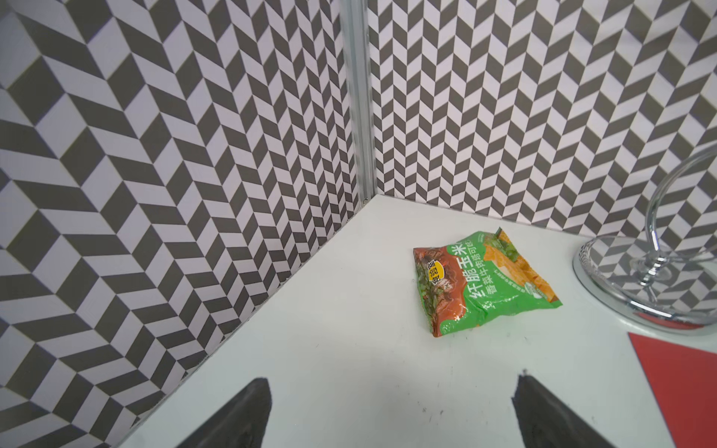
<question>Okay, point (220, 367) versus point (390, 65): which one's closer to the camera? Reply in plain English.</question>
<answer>Of the two, point (220, 367) and point (390, 65), the one nearest the camera is point (220, 367).</answer>
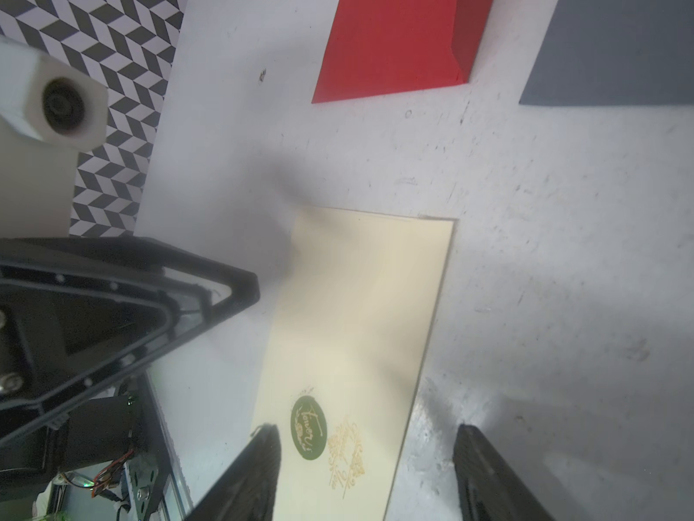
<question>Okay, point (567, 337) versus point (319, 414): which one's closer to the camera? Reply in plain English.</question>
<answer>Of the two, point (567, 337) and point (319, 414), the one nearest the camera is point (567, 337).</answer>
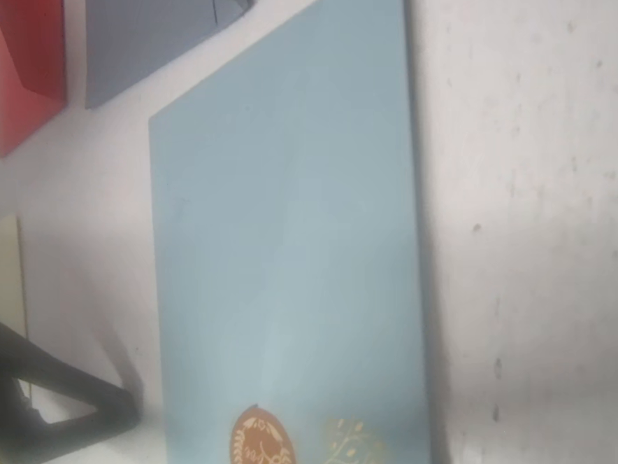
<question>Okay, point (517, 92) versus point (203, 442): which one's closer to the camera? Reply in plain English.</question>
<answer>Of the two, point (517, 92) and point (203, 442), the one nearest the camera is point (517, 92).</answer>
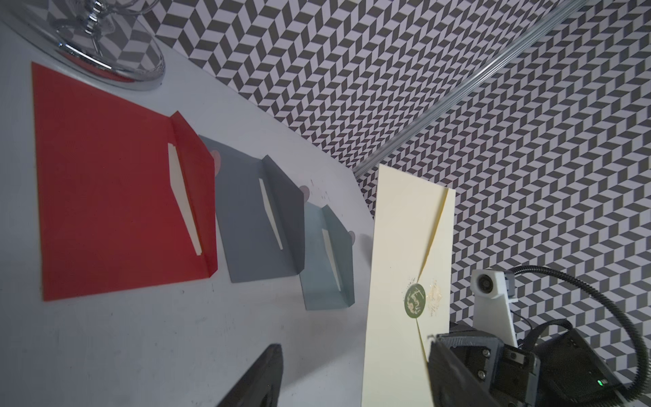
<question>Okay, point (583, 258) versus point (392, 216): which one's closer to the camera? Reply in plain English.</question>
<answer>Of the two, point (583, 258) and point (392, 216), the one nearest the camera is point (392, 216).</answer>
